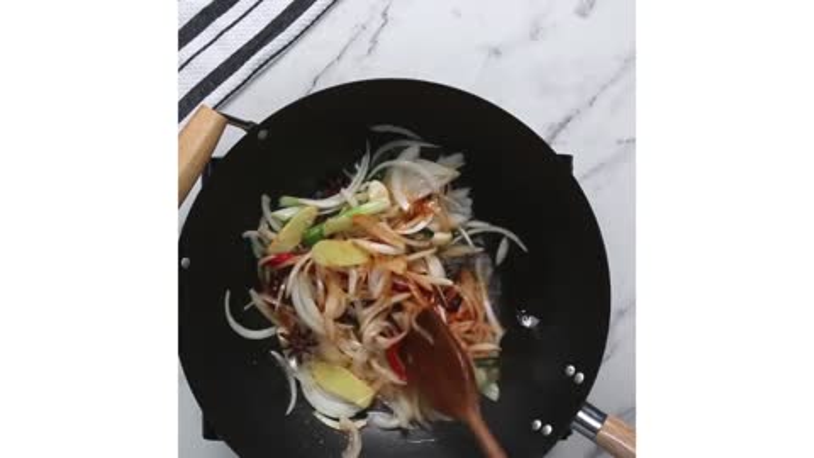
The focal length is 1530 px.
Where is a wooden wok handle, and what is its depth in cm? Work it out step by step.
Location: (197, 146)
Endpoints: (178, 206), (211, 109)
Span in the image = √((211 − 178)² + (206 − 109)²) = 102 px
Actual span ≈ 7.4 cm
Distance = focal length × actual span ÷ span in the image = 1530 × 7.4 ÷ 102 = 111.0 cm
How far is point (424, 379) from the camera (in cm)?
119.5
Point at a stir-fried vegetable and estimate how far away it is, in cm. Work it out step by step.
Location: (341, 384)
Endpoints: (309, 365), (372, 399)
Span in the image = √((372 − 309)² + (399 − 365)²) = 72 px
Actual span ≈ 5.6 cm
Distance = focal length × actual span ÷ span in the image = 1530 × 5.6 ÷ 72 = 119.0 cm
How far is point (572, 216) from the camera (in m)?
1.165
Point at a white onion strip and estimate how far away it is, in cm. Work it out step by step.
Location: (411, 168)
Endpoints: (380, 163), (436, 180)
Span in the image = √((436 − 380)² + (180 − 163)²) = 59 px
Actual span ≈ 4.7 cm
Distance = focal length × actual span ÷ span in the image = 1530 × 4.7 ÷ 59 = 121.9 cm
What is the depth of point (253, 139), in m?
1.169
